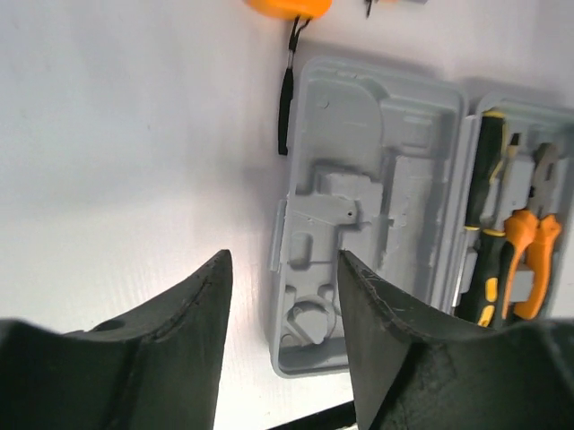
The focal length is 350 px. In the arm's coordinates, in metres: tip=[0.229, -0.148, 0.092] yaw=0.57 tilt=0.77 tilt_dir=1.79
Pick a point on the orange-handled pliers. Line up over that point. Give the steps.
Orange-handled pliers: pixel (533, 228)
Spot straight below the gripper: (247, 225)
Error right in the image ≈ 0.223 m
Error up in the image ≈ -0.015 m
Image right, in the arm's axes = (cos(yaw), sin(yaw)) = (cos(0.57), sin(0.57)) = (0.842, 0.540)
Image up, in the arm's axes = (-sin(yaw), cos(yaw)) = (-0.540, 0.842)
Move = error right × image right + error up × image up = 0.223 × (0.842, 0.540) + (-0.015) × (-0.540, 0.842) = (0.196, 0.108) m
New position = tip + move = (0.229, -0.148) + (0.196, 0.108) = (0.425, -0.040) m
Length of the move = √(0.196² + 0.108²) = 0.224 m
Lined up before the move (within 0.02 m)? 0.224 ≥ 0.02, so no
